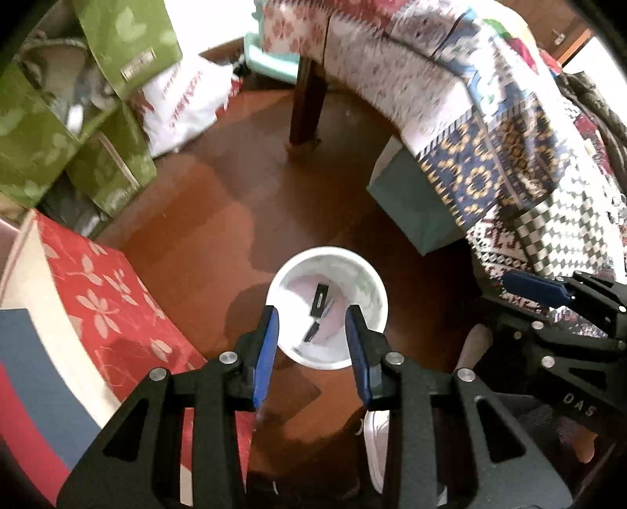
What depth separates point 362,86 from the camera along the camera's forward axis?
281mm

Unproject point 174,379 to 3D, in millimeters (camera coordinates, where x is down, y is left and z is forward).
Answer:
(44, 48, 64)

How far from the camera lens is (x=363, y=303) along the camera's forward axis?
424 millimetres

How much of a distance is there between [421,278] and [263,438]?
58.0 cm

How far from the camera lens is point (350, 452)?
1.523 feet

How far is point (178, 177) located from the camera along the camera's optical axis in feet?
1.80

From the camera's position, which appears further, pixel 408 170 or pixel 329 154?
pixel 329 154

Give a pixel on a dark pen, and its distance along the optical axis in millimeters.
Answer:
(311,333), 494 millimeters

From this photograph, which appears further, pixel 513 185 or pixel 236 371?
pixel 513 185

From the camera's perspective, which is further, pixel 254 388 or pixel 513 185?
pixel 513 185

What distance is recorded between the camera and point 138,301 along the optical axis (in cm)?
37.7

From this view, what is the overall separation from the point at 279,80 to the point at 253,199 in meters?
0.49

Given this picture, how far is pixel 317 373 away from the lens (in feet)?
1.65

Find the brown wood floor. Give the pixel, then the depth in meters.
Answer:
(219, 203), 0.556 meters

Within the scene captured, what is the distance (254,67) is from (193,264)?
23.40 inches

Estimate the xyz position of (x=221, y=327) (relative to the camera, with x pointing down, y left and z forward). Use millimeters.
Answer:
(167, 208, 493)

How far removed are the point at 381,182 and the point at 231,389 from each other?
1.905 ft

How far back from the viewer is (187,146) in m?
0.57

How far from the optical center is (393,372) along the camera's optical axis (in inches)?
2.73
